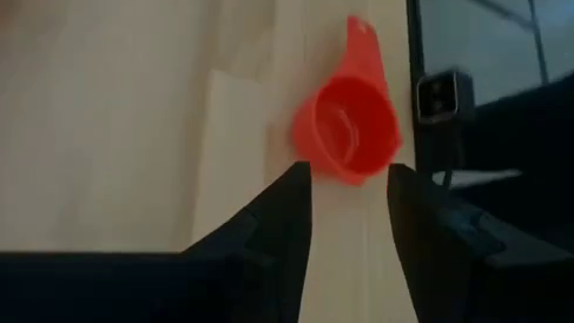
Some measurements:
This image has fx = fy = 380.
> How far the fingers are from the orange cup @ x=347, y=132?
0.206 m
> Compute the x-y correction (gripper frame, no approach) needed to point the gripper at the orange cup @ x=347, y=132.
0.010 m right and 0.063 m down
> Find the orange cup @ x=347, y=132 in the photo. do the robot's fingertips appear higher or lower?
lower
